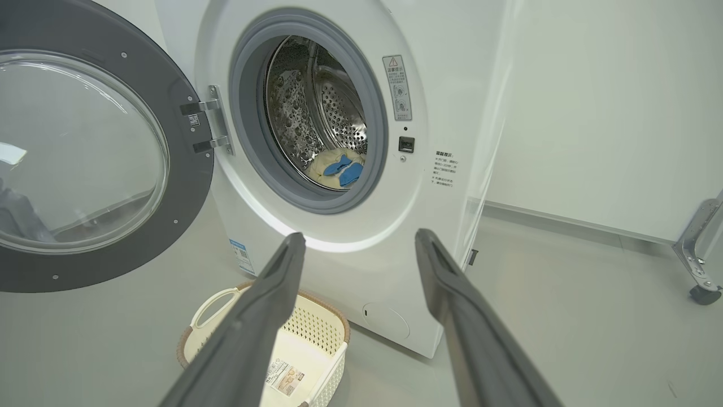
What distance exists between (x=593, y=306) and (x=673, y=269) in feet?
1.250

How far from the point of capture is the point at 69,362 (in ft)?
1.955

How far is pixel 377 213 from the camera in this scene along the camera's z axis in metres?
0.475

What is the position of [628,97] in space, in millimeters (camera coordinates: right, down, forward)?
(733, -282, 732)

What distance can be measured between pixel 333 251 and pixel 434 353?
0.321 metres

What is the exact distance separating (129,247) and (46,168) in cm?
18.1

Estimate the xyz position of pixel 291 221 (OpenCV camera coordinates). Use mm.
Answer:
(-150, 44, 607)

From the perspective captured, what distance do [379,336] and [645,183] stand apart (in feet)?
2.948

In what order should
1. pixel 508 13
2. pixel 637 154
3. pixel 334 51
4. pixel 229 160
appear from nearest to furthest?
pixel 508 13 < pixel 334 51 < pixel 229 160 < pixel 637 154

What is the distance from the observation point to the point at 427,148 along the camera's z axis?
1.187 feet

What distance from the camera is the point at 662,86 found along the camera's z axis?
2.268ft

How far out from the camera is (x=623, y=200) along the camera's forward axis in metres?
0.846

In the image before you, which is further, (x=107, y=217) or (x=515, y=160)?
(x=515, y=160)

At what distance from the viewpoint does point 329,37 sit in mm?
370

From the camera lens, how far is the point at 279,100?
0.688 m

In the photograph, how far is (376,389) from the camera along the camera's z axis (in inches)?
21.43

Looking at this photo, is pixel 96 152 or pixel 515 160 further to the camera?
pixel 515 160
